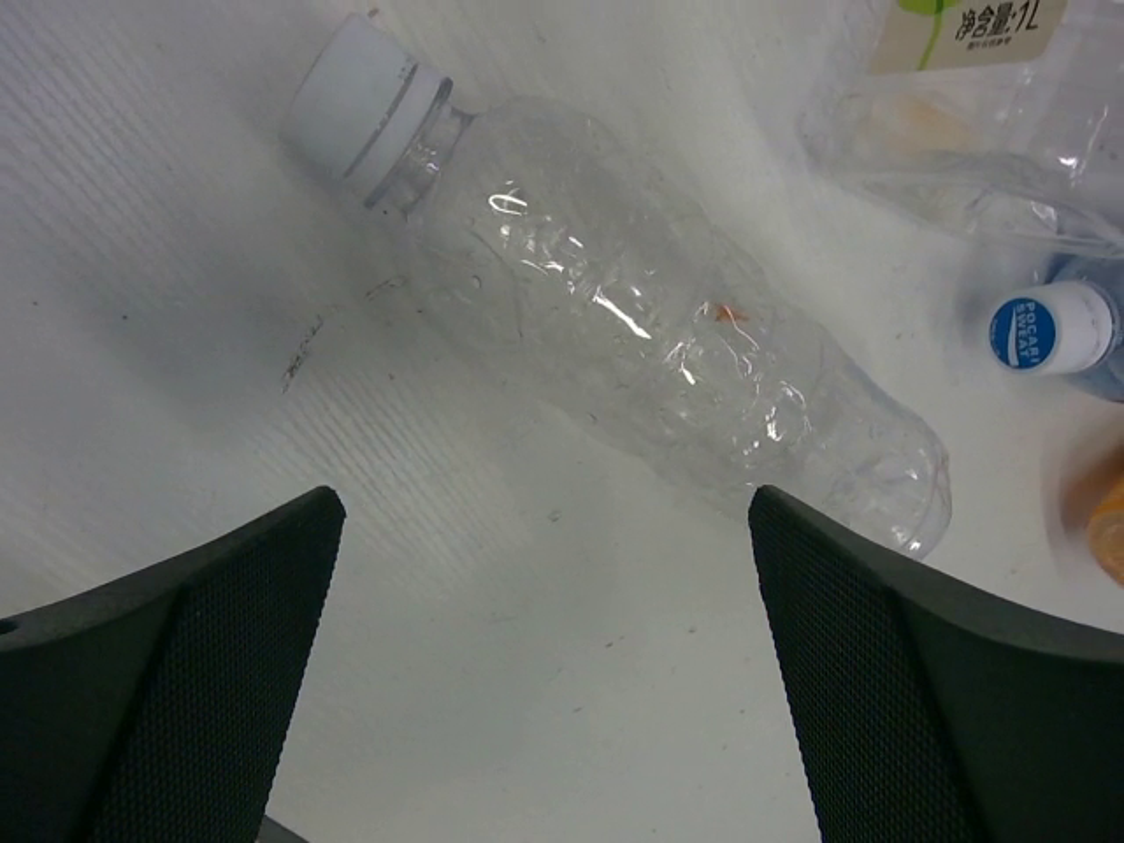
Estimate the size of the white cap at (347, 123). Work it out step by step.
True size ≈ 2.8 cm
Opposite edges: (318, 164), (401, 48)
Apparent size = √((401 − 318)² + (164 − 48)²) = 143 px
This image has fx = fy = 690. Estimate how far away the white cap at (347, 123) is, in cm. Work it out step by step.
Distance from the camera = focal length × true size / apparent size = 690 × 2.8 / 143 = 13.5 cm
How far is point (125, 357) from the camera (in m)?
0.17
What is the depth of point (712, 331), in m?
0.16
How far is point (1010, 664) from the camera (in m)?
0.07
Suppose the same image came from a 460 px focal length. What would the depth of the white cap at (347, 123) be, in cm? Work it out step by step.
Distance from the camera = focal length × true size / apparent size = 460 × 2.8 / 143 = 9.0 cm
